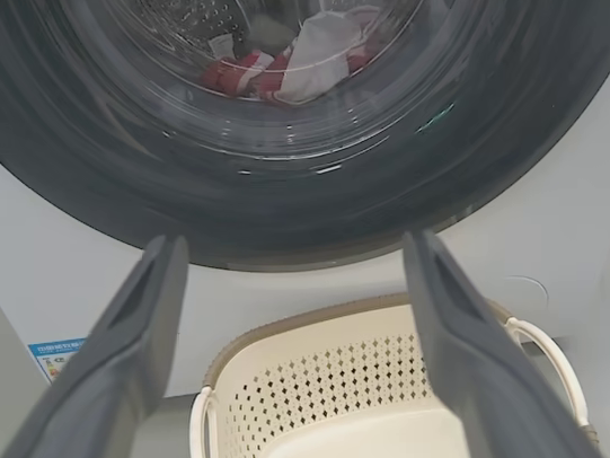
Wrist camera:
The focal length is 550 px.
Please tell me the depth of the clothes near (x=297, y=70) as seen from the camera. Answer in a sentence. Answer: The image puts the clothes near (x=297, y=70) at a depth of 46.7 centimeters.
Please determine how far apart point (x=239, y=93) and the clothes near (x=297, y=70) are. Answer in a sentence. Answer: The real-world distance between point (x=239, y=93) and the clothes near (x=297, y=70) is approximately 5.4 centimeters.
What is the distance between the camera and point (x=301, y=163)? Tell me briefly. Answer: Along the camera's viewing axis, point (x=301, y=163) is 41.8 centimeters out.
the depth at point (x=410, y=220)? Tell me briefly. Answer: By my estimate, point (x=410, y=220) is 41.8 centimeters from the camera.
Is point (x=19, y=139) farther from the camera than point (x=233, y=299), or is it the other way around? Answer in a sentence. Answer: Out of point (x=19, y=139) and point (x=233, y=299), the one further from the camera is point (x=233, y=299).
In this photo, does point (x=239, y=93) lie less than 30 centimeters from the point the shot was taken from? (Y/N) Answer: N.
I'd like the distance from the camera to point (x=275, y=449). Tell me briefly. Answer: The image puts point (x=275, y=449) at a depth of 55.1 centimeters.
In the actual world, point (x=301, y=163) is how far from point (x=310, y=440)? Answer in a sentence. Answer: A string stretched from point (x=301, y=163) to point (x=310, y=440) would measure 29.9 centimeters.
